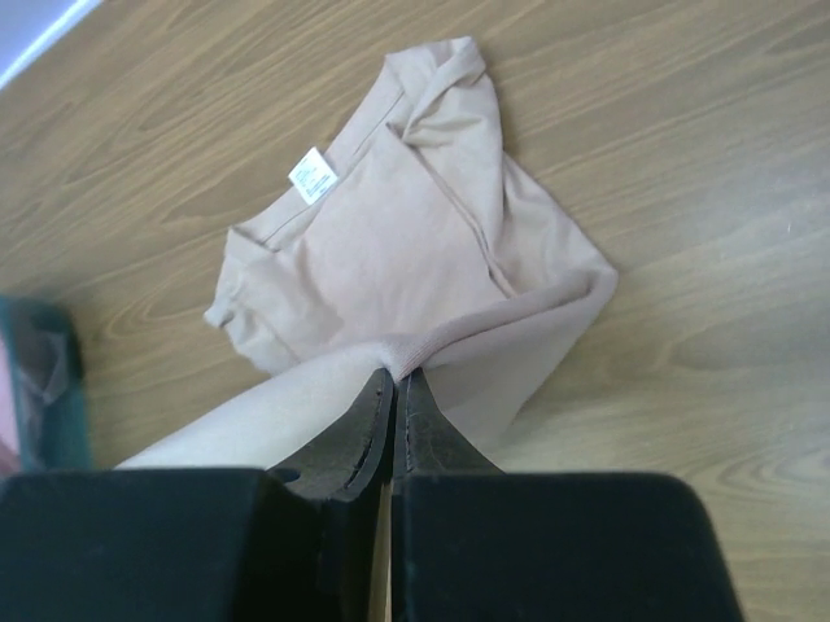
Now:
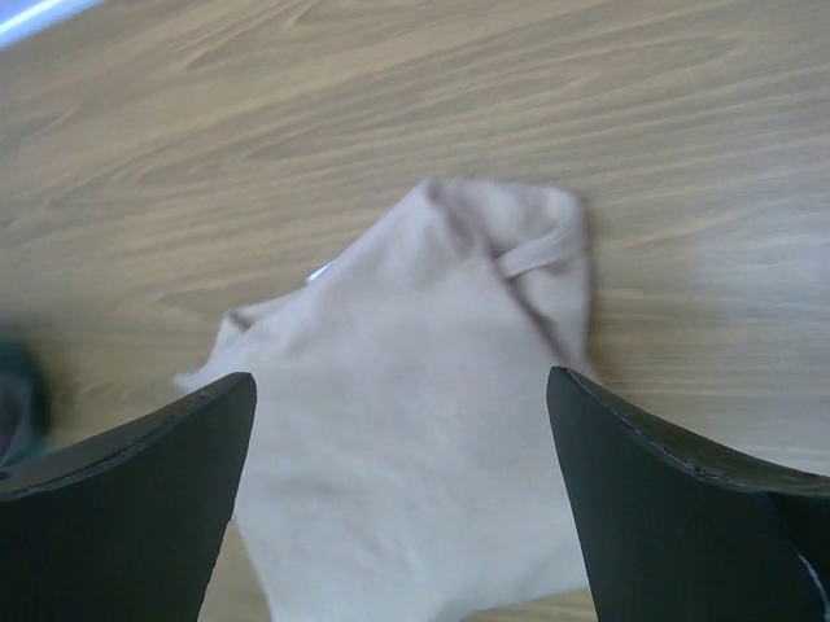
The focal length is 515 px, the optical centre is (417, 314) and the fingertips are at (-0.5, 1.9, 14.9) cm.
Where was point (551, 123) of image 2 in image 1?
out of view
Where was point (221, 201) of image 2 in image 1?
[206, 117]
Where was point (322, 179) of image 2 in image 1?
[280, 69]
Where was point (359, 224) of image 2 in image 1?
[313, 91]
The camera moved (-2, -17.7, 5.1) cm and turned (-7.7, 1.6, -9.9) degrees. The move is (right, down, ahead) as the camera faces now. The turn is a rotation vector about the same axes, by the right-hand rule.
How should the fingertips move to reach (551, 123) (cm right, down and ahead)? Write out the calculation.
Same point in image 1: out of view, so can't triangulate
Estimated depth ≈ 25.5 cm
Right of the camera ≈ 6.7 cm
Down from the camera ≈ -9.6 cm
From the fingertips = (right, down, depth) - fingertips = (6.7, -9.6, 25.5) - (-0.5, 1.9, 14.9) = (7.2, -11.5, 10.6) cm
Between the fingers? no
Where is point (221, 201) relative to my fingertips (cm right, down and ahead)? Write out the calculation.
Same point in image 1: (206, 117)
Lens distortion: small
Corrected for the turn = (206, 117) rotated by (7.7, -1.6, 9.9) degrees = (220, -8)
Disparity in y = -8 - 201 = -209 px
Pixels from centre = -8 - 314 = -322 px
Depth = (focal length * move down - pixels from centre * move ahead) / disparity = (515 * (-17.7) - (-322) * 5.1) / (-209) = (-9115.5 - (-1642.2)) / (-209) = -7473.3 / (-209) = 35.8 cm
Right of the camera ≈ -13.8 cm
Down from the camera ≈ -7.9 cm
From the fingertips = (right, down, depth) - fingertips = (-13.8, -7.9, 35.8) - (-0.5, 1.9, 14.9) = (-13.3, -9.8, 20.9) cm
Between the fingers? no
